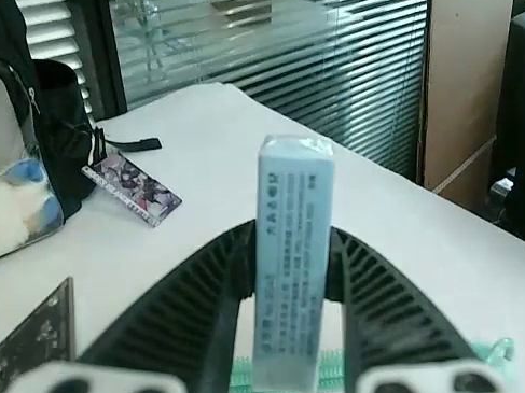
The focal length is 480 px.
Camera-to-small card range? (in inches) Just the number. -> 22.5
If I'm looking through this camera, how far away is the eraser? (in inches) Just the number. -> 4.8
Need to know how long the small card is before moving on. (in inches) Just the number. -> 4.2
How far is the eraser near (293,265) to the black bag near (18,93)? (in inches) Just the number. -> 17.5
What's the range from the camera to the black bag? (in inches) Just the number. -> 18.2
